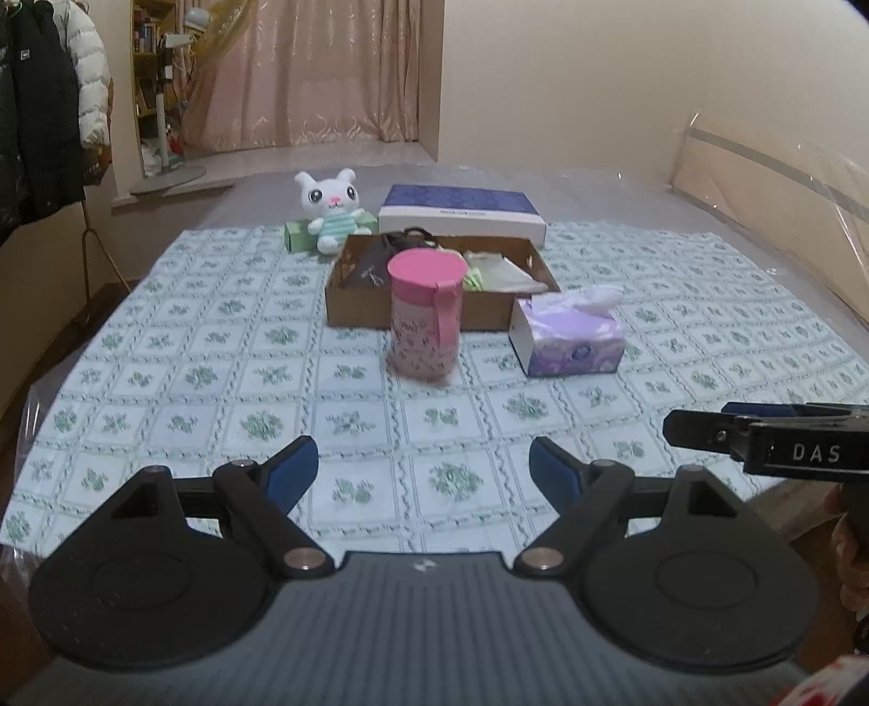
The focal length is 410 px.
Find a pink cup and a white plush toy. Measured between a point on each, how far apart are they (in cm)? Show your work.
Pink cup: pixel (427, 278), depth ≈ 43.4 cm
White plush toy: pixel (330, 202), depth ≈ 73.5 cm
Difference across the image ≈ 27.4 cm
Depth difference = 73.5 - 43.4 = 30.1 cm
Straight-line distance = √(difference across the image² + depth difference²) = √(27.4² + 30.1²) = 40.7 cm
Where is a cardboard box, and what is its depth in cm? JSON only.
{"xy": [439, 209], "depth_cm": 85.2}
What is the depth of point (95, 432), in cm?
37.0
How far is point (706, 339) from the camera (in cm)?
58.3
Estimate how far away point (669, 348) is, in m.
0.56
